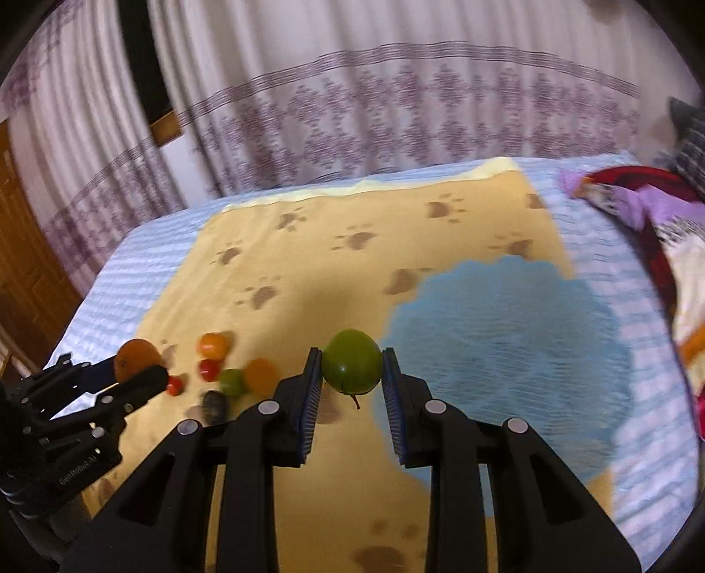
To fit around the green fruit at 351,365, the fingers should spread 2.7 cm.
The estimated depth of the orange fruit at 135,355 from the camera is 12.7 cm.
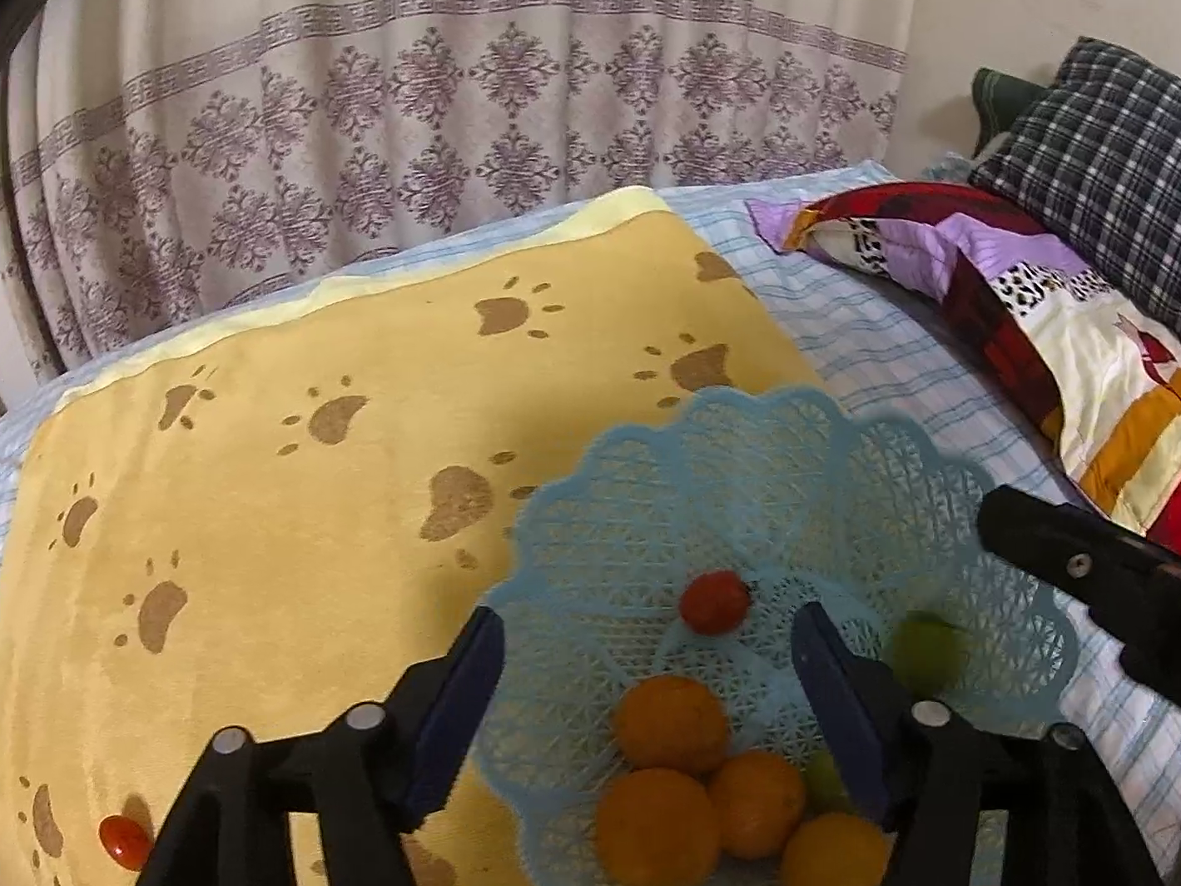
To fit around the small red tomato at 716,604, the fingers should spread 2.7 cm.
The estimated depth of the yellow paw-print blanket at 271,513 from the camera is 22.0 cm.
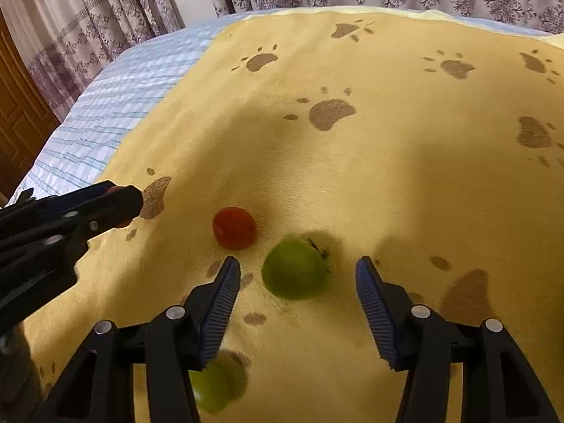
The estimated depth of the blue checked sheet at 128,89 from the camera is 40.1 cm.
